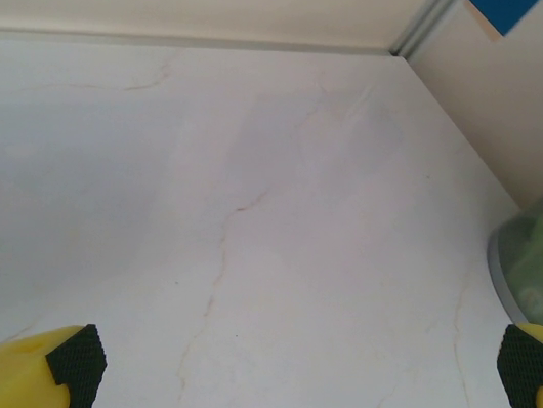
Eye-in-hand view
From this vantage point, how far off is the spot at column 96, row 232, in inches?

12.7 inches

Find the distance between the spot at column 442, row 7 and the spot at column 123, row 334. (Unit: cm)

69.3 centimetres

